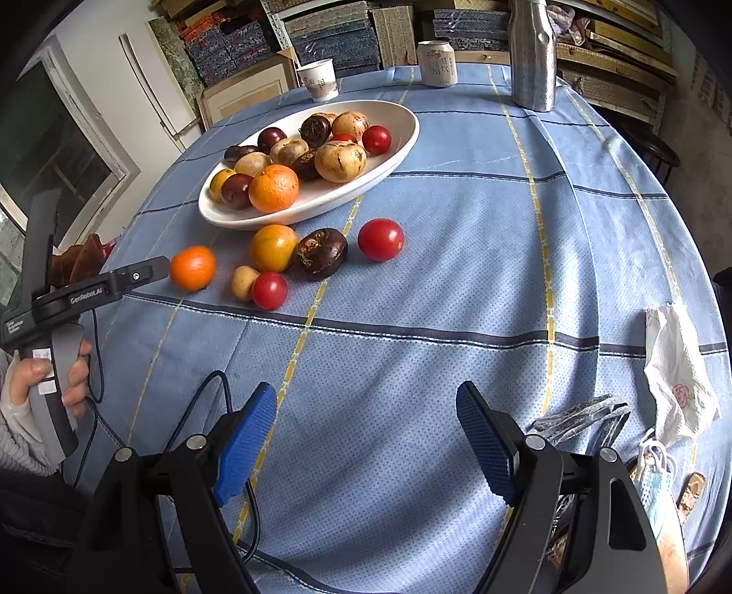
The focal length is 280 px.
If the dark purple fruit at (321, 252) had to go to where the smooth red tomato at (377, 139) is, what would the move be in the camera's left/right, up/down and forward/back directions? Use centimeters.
4.2 centimeters right; 12.9 centimeters up; 5.0 centimeters forward.

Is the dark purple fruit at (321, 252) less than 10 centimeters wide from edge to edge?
Yes.

